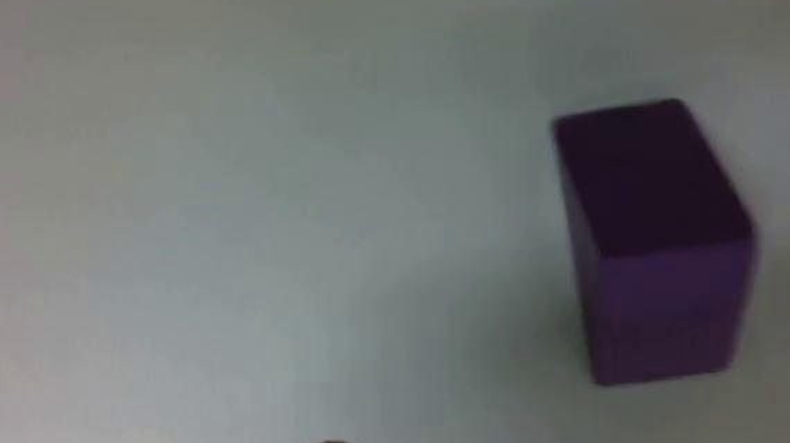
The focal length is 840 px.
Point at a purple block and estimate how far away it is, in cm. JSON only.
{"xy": [659, 220], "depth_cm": 15.5}
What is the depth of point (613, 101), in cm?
18.3
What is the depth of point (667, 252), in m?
0.149
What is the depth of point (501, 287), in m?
0.183
